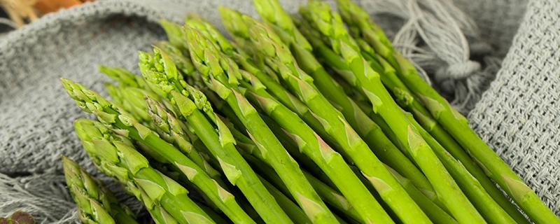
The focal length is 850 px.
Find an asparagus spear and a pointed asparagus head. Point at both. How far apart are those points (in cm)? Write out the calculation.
Asparagus spear: at (176, 135), depth: about 40.1 cm
Pointed asparagus head: at (109, 149), depth: about 40.4 cm
Gap in the image plane: about 3.3 cm
Depth gap = 40.4 - 40.1 = 0.3 cm
Straight-line distance = sqrt(gap in the image plane^2 + depth gap^2) = sqrt(3.3^2 + 0.3^2) = 3.3 cm
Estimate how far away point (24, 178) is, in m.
0.465
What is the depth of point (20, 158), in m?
0.467
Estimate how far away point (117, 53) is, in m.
0.519
